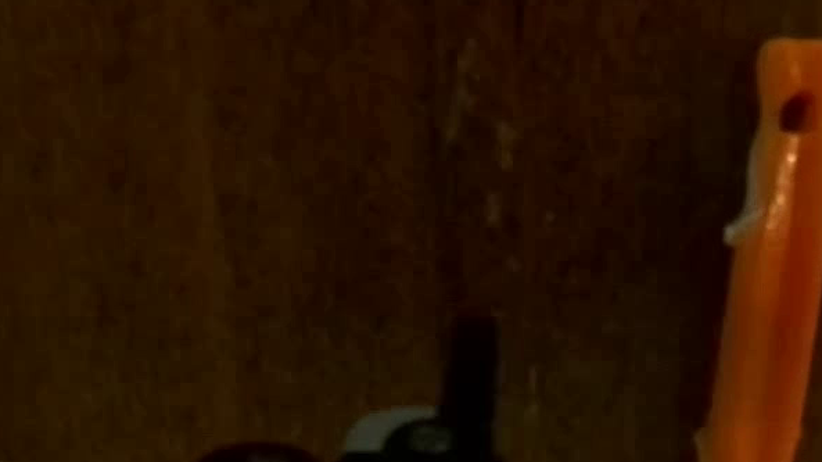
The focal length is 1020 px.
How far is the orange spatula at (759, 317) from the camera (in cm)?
18.1
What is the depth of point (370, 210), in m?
0.18
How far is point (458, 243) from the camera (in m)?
0.18
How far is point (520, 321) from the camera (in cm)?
18.4
